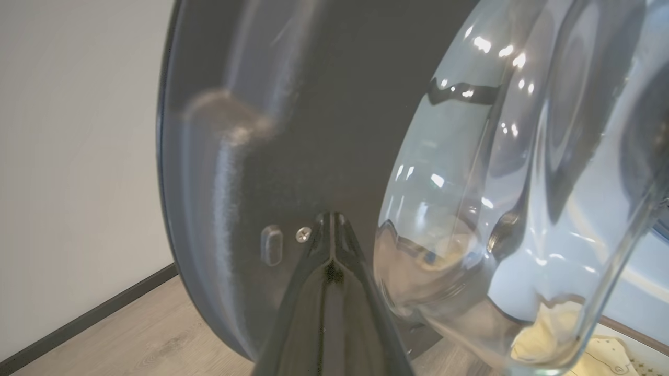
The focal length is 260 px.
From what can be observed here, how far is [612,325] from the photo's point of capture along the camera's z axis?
38.8 centimetres
